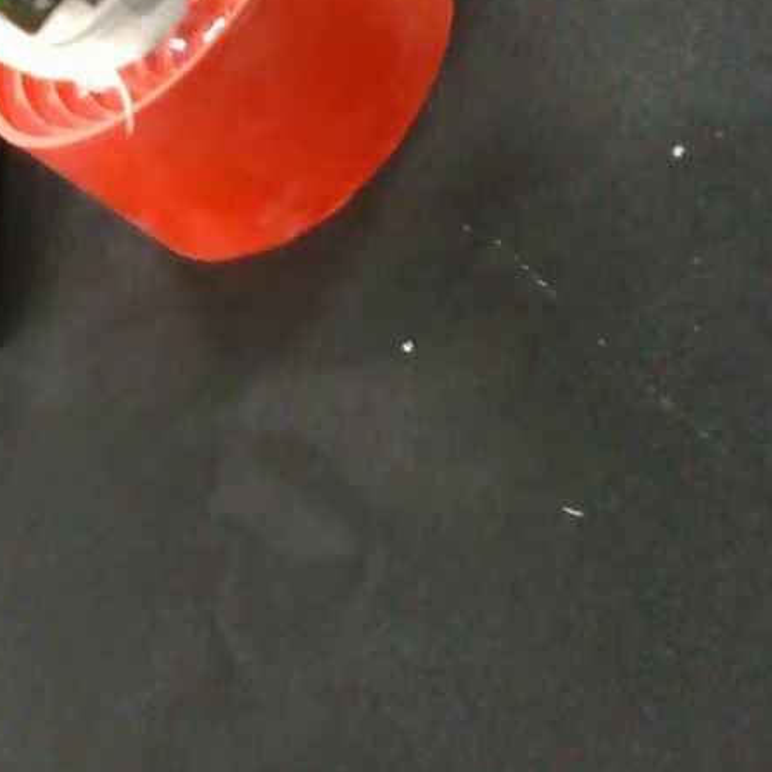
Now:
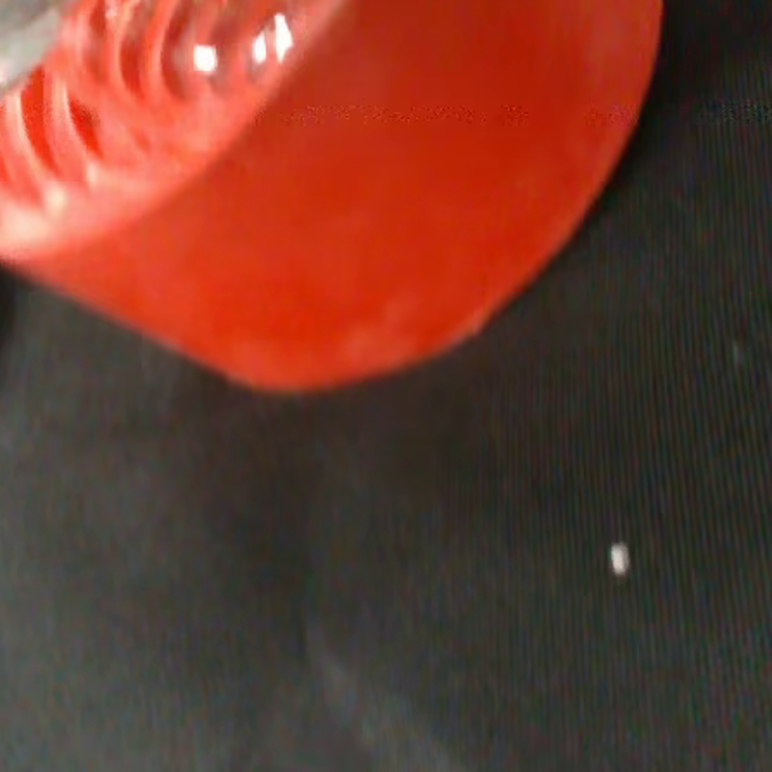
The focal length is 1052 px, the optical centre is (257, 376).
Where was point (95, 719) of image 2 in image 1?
[111, 502]
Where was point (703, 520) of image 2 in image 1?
[447, 320]
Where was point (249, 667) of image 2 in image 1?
[204, 451]
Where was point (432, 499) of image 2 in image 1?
[306, 335]
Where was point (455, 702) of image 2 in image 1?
[321, 443]
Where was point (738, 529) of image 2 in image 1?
[463, 321]
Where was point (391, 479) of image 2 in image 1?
[282, 327]
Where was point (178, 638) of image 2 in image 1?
[159, 444]
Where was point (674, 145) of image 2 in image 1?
[435, 105]
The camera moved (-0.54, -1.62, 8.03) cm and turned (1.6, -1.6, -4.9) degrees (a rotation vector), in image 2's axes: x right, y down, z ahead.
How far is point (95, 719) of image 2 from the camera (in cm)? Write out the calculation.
In image 1: (111, 502)
Lens distortion: small
Without the rotation = (111, 502) rotated by (-1.6, 1.6, 4.9) degrees = (129, 520)
Disparity in y = 520 − 719 = -199 px
Pixels from centre = 520 − 376 = 144 px
Depth = (focal length × move down − pixels from centre × move ahead) ÷ disparity = (1052 × (-1.62) − 144 × 8.03) ÷ (-199) = (-1704.24 − 1156.32) ÷ (-199) = -2860.56 ÷ (-199) = 14.4 cm
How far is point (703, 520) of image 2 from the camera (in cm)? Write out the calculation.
In image 1: (447, 320)
Lens distortion: small
Without the rotation = (447, 320) rotated by (-1.6, 1.6, 4.9) degrees = (480, 367)
Disparity in x = 480 − 703 = -223 px
Pixels from centre = 480 − 257 = 223 px
Depth = (focal length × move right − pixels from centre × move ahead) ÷ disparity = (1052 × (-0.54) − 223 × 8.03) ÷ (-223) = (-568.08 − 1790.69) ÷ (-223) = -2358.77 ÷ (-223) = 10.6 cm
